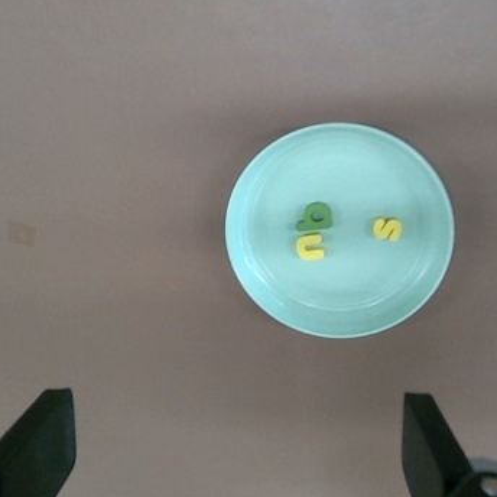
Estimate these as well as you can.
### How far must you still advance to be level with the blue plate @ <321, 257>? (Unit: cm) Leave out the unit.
34.9

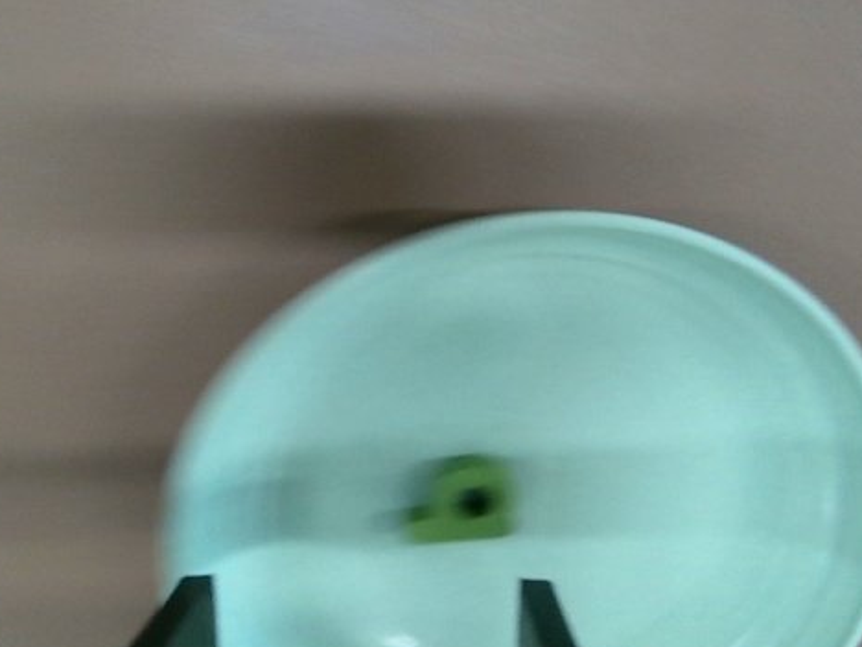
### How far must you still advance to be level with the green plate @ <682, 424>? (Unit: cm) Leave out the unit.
4.5

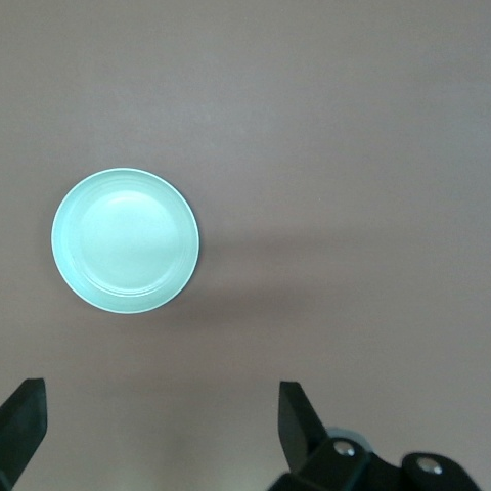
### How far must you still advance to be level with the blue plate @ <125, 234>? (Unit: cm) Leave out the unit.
39.5

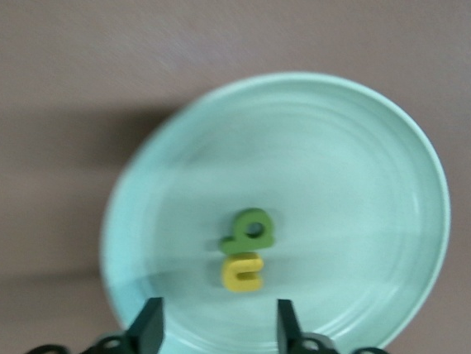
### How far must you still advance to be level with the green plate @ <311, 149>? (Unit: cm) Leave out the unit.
3.2

